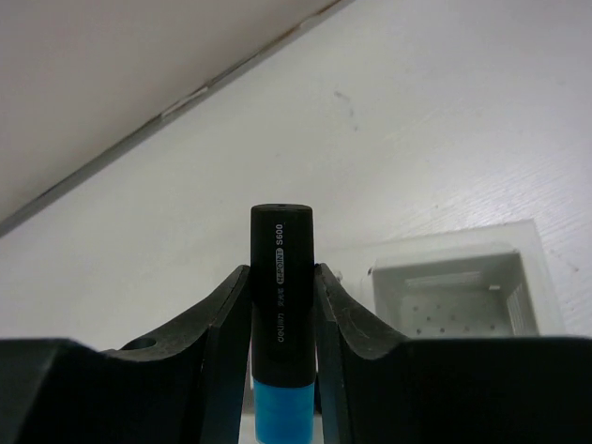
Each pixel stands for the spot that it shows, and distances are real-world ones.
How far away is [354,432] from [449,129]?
34.9 centimetres

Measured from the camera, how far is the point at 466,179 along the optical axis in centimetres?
33.2

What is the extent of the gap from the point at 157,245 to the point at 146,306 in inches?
2.88

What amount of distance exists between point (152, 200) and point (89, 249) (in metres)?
0.113

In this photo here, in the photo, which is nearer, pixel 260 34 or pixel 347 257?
pixel 347 257

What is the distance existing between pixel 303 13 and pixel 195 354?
52.7cm

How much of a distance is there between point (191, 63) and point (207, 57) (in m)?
0.023

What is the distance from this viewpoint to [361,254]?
0.696ft

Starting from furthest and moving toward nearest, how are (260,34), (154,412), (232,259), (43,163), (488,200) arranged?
1. (43,163)
2. (260,34)
3. (232,259)
4. (488,200)
5. (154,412)

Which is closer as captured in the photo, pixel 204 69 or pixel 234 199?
pixel 234 199

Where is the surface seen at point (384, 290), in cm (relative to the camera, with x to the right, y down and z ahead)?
(5.5, 4.3, 23.0)

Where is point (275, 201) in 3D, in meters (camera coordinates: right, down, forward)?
(-0.022, -0.022, 0.405)

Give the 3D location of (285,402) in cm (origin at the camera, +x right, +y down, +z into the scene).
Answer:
(-0.4, 7.3, 15.0)

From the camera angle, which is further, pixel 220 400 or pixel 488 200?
pixel 488 200

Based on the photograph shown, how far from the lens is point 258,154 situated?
43.6 cm

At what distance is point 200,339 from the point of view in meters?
0.078

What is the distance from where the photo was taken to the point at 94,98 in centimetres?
49.3

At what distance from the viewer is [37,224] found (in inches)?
22.05

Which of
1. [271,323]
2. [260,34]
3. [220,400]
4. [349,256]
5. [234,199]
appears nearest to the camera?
[220,400]

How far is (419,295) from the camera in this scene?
29.0cm

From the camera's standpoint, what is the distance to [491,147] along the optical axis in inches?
13.15

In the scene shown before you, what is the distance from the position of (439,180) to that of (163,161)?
1.141 ft

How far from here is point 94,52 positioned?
44.4 centimetres
